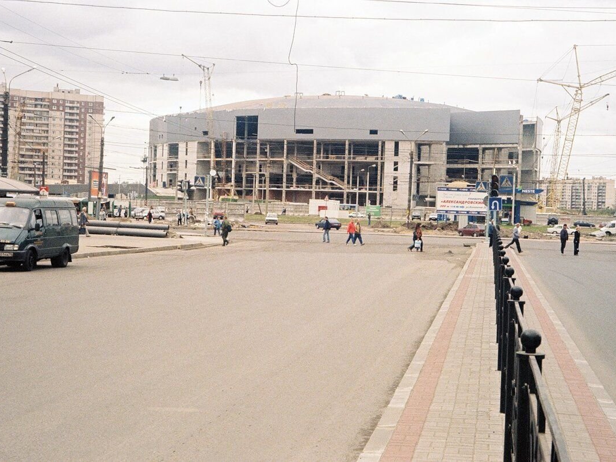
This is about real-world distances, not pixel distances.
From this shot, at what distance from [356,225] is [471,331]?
105ft

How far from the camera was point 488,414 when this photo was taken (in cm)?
623

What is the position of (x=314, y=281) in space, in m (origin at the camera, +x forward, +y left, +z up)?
(19.22, -0.18, -1.42)

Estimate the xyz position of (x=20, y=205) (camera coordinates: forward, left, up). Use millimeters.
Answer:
(20675, 8698, 766)

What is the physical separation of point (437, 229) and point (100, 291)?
191ft

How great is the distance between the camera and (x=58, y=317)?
1143 cm

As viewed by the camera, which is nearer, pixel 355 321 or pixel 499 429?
pixel 499 429

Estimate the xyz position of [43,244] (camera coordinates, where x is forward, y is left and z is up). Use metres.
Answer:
(20.90, 8.10, -0.41)

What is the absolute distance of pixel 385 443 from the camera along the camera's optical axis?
5.34m

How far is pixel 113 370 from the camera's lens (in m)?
7.65

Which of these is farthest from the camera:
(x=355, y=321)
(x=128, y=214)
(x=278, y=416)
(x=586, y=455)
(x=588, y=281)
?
(x=128, y=214)

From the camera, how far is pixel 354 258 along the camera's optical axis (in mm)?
29916

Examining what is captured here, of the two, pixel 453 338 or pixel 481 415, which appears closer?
pixel 481 415

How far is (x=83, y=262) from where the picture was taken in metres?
24.5

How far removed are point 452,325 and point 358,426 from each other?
19.0 ft

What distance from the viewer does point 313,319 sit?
39.9 ft

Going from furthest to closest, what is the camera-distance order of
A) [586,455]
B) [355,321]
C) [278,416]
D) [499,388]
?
1. [355,321]
2. [499,388]
3. [278,416]
4. [586,455]

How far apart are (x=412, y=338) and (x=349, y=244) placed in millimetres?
33176

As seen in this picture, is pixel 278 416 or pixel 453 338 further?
pixel 453 338

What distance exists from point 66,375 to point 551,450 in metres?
6.15

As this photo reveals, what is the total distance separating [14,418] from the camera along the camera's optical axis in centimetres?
573

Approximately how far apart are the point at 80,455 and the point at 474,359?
17.4 feet

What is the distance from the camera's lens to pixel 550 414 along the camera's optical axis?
2.38m
